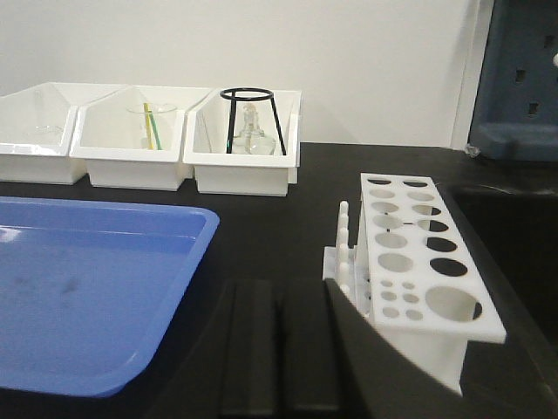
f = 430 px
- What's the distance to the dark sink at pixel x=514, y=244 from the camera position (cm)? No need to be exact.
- roughly 67 cm
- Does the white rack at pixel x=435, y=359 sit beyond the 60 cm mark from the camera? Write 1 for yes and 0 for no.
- 0
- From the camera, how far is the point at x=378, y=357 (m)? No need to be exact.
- roughly 0.08 m
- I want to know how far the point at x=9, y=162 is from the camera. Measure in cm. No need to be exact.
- roughly 63 cm
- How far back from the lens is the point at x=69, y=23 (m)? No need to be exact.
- roughly 0.81 m
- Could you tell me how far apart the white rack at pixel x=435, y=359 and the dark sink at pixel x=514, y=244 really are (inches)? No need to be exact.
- roughly 19 in
